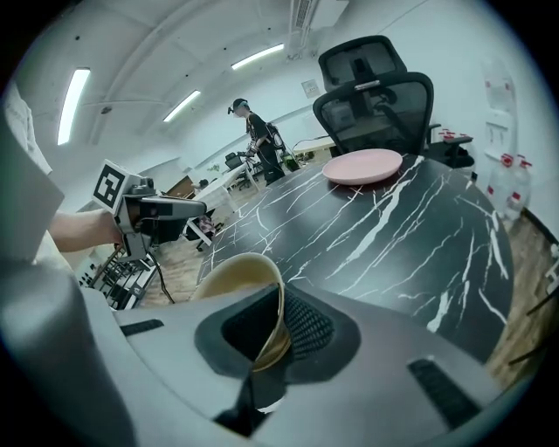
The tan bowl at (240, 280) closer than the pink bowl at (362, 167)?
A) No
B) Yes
B
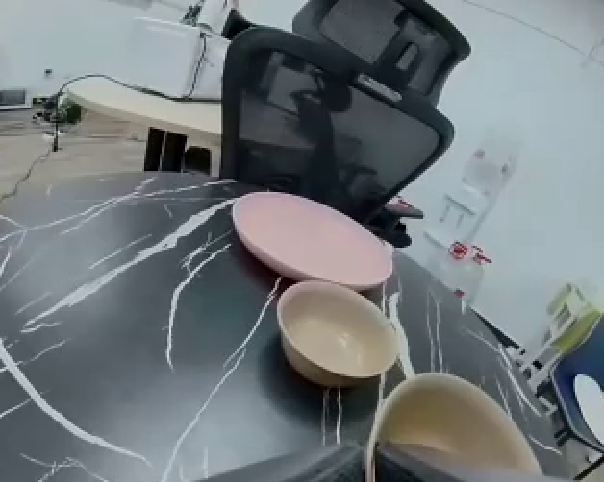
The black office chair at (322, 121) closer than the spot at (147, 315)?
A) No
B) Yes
A
